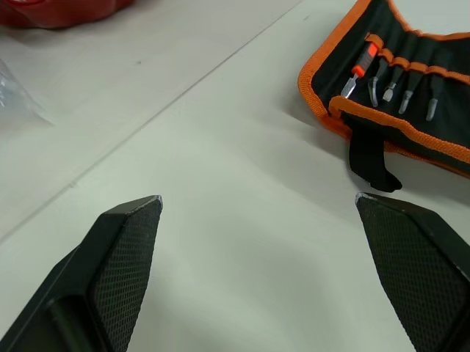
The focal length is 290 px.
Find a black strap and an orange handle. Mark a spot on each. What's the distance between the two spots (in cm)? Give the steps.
Black strap: at (369, 160), depth ≈ 18.0 cm
Orange handle: at (359, 68), depth ≈ 20.9 cm
Gap across the image ≈ 6.9 cm
Depth gap = 20.9 - 18.0 = 2.9 cm
Straight-line distance = sqrt(gap across the image^2 + depth gap^2) = sqrt(6.9^2 + 2.9^2) = 7.5 cm
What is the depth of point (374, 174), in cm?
17.5
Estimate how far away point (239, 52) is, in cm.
25.7
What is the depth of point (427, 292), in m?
0.065
